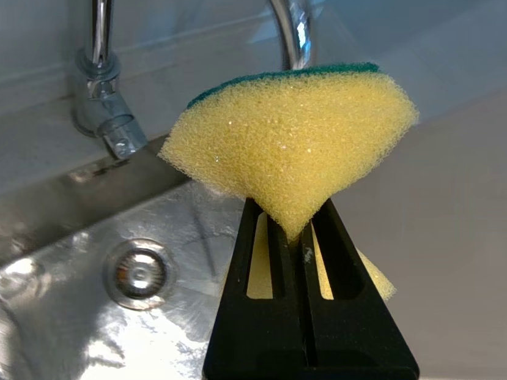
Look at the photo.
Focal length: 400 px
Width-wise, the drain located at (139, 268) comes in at 10.4cm.
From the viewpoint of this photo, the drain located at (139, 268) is 62.4cm away.
